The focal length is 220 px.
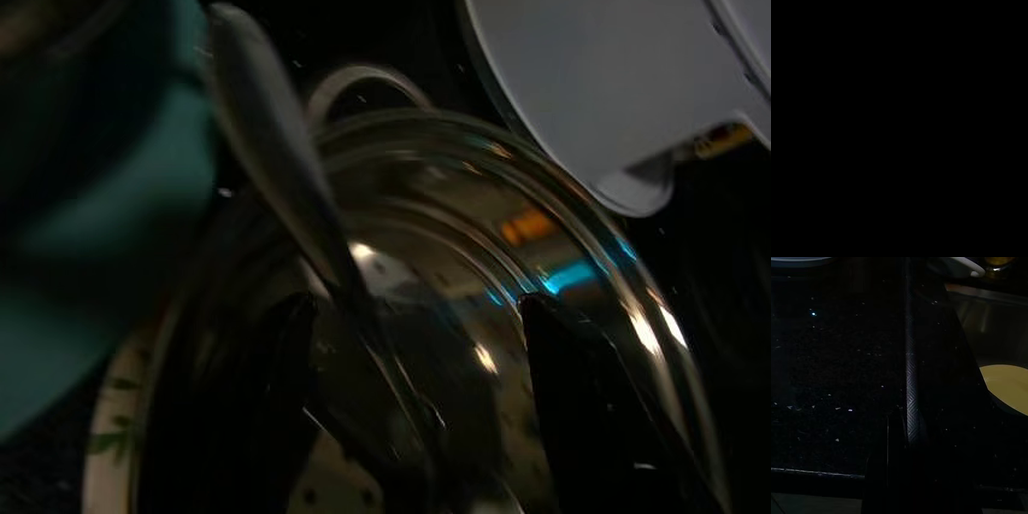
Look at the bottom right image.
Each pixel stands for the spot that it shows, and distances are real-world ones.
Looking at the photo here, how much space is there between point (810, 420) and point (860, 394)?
0.041 metres

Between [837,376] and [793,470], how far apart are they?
0.258ft

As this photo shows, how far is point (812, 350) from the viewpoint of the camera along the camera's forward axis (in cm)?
19.6

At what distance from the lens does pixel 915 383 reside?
5.58 inches

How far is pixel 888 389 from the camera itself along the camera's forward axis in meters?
0.175

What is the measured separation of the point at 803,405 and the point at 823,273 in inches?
10.58

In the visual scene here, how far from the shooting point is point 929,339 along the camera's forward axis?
244 millimetres

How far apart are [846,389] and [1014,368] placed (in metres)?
0.393

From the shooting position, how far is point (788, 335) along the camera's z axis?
0.209 metres

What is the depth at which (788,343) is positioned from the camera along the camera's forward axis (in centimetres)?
20.2

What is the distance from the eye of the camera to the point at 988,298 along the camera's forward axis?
1.619ft

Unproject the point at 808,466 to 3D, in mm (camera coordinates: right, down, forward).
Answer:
(-52, 47, 123)

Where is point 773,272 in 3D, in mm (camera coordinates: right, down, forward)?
(-193, -171, 319)

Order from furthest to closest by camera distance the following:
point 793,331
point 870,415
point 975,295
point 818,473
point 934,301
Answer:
point 975,295
point 934,301
point 793,331
point 870,415
point 818,473

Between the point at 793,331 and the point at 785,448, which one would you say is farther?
the point at 793,331

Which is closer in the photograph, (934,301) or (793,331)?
(793,331)

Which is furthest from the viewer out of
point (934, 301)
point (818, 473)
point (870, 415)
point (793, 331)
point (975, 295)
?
point (975, 295)

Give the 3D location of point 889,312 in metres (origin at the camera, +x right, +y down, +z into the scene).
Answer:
(-0.013, -0.091, 0.270)

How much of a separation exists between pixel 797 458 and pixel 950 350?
0.587ft

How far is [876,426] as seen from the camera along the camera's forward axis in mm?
146

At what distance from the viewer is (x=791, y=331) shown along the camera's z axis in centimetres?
21.3

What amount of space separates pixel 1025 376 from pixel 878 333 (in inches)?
13.31

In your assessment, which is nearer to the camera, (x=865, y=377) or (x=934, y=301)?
(x=865, y=377)
